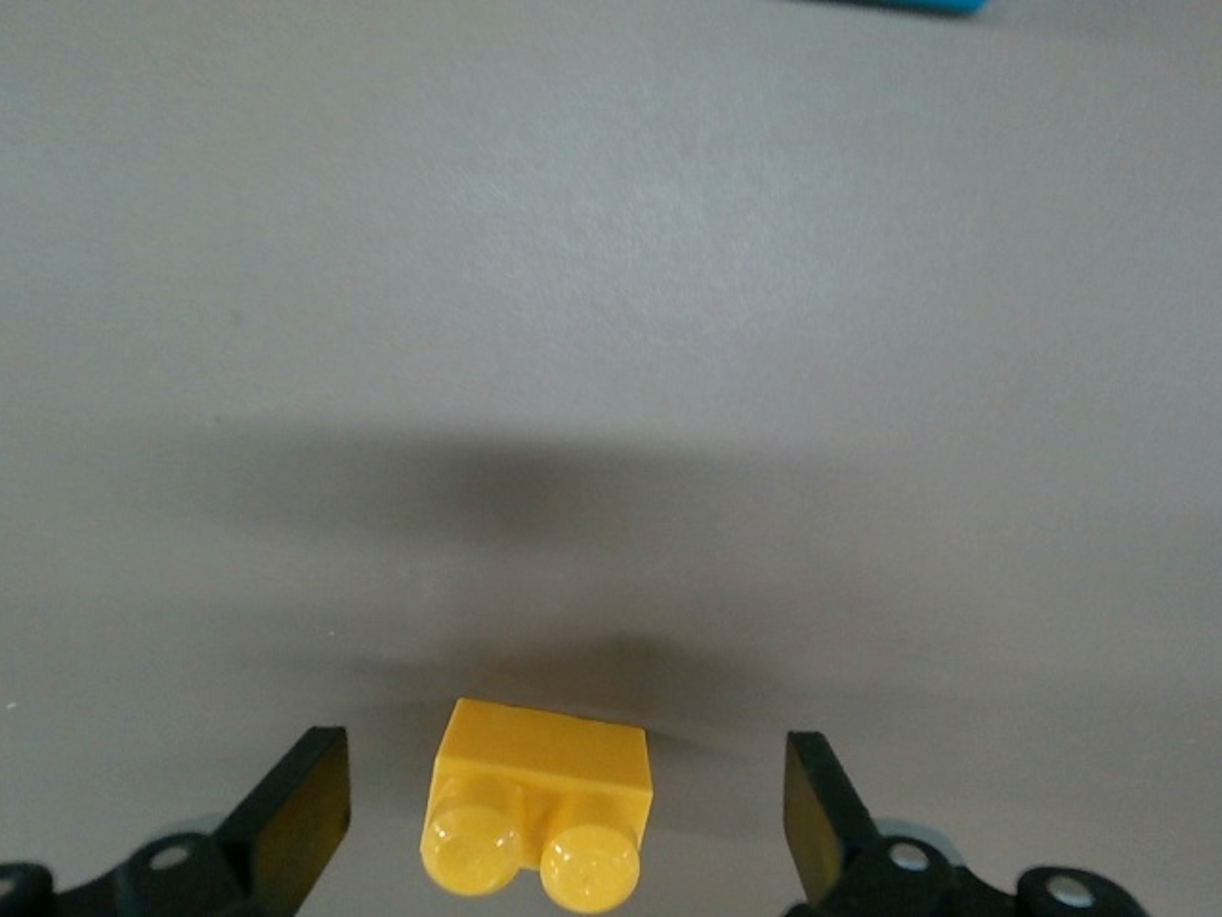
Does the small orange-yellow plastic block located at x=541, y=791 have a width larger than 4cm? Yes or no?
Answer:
yes
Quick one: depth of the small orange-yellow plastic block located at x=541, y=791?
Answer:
20.6cm
